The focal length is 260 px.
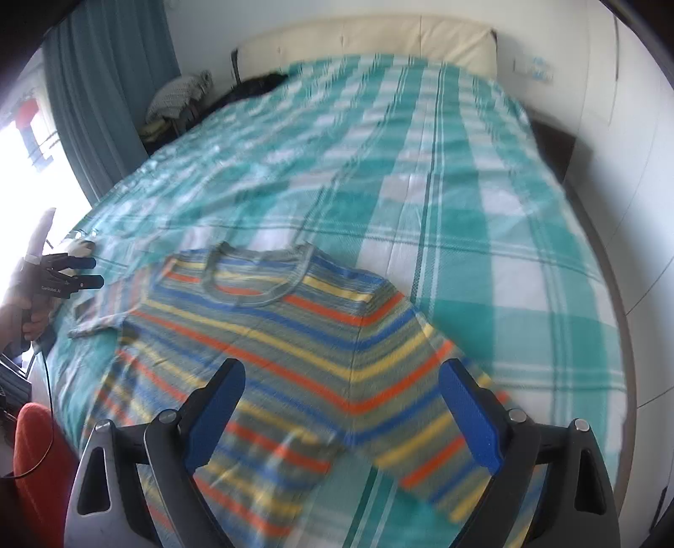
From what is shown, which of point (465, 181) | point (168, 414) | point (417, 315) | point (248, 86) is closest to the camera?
point (168, 414)

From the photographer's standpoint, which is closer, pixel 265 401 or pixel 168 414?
pixel 168 414

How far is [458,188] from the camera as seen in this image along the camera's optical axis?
38.0 centimetres

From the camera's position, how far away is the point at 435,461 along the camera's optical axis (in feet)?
0.58

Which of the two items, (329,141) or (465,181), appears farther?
(329,141)

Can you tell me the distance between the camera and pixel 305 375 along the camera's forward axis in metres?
0.24

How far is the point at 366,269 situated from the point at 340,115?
0.74 meters

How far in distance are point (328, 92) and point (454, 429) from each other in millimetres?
1253

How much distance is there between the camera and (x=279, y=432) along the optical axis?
21.1 centimetres

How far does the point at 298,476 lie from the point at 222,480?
7.9cm

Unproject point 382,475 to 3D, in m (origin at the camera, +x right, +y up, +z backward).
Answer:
(0.037, -0.159, -0.180)

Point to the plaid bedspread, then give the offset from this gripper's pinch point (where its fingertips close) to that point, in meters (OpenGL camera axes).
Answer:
(442, 177), offset (0.183, 0.236, -0.276)

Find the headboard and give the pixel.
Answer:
(366,38)

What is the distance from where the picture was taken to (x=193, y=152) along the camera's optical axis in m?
0.82

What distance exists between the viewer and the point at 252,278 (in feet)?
1.07

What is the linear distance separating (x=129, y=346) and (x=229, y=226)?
25.9 cm

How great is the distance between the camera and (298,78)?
39.83 inches

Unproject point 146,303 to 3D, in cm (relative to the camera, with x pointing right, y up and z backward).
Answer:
(-31.1, -2.2, -33.4)

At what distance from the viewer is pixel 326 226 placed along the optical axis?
360 mm
